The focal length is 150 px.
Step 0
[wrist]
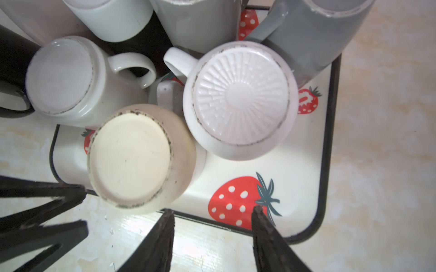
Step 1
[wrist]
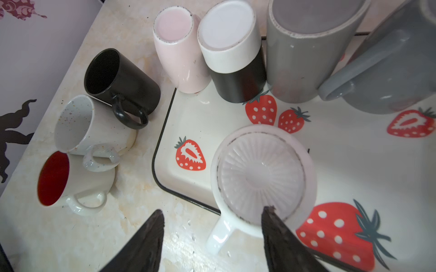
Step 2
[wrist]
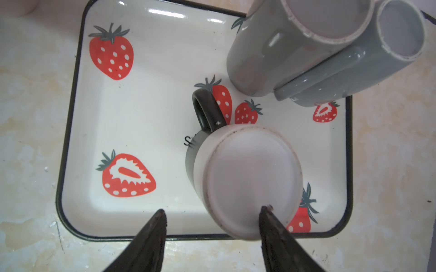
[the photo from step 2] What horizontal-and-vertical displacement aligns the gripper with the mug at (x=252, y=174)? right by 27mm / up by 19mm
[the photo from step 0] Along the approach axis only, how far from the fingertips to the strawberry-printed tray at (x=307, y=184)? ~75mm
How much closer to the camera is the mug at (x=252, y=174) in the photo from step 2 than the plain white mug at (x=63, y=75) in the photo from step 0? 43mm
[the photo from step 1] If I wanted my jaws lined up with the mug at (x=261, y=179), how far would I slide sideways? right by 44mm
